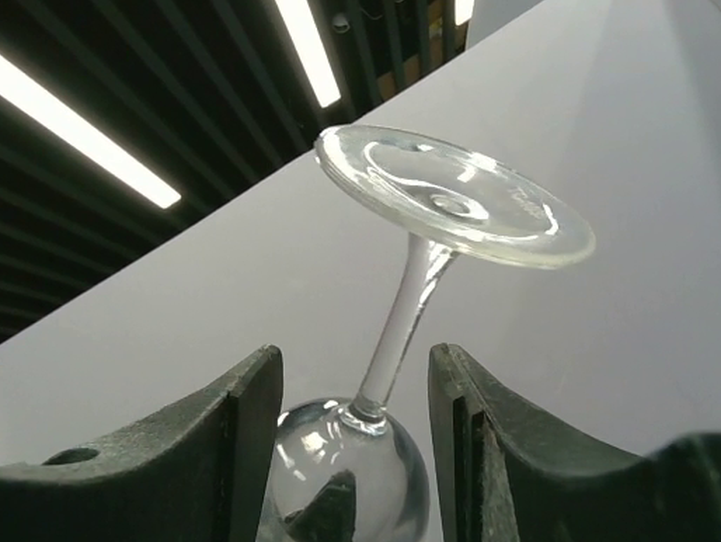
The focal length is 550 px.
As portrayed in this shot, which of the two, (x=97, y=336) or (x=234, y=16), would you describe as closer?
(x=97, y=336)

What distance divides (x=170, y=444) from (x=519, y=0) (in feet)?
3.418

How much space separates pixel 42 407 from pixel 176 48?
1680 millimetres

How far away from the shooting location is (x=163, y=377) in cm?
65.0

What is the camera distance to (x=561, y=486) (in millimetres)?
49

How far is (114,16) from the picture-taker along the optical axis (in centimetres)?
173.2

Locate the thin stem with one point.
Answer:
[406, 315]

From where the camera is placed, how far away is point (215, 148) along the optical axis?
259.5cm

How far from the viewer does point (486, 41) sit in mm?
675

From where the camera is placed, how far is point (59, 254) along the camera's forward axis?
8.828ft

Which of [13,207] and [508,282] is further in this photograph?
[13,207]

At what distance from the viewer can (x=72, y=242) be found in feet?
8.802

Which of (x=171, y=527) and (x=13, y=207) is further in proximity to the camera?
(x=13, y=207)

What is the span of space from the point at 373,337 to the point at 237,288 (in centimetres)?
17.4

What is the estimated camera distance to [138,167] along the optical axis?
7.856 ft

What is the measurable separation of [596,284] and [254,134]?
2.256 meters

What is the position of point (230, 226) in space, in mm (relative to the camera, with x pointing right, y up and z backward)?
(-157, 53, -682)

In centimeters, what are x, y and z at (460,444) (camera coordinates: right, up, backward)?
(1.9, -3.2, -10.1)
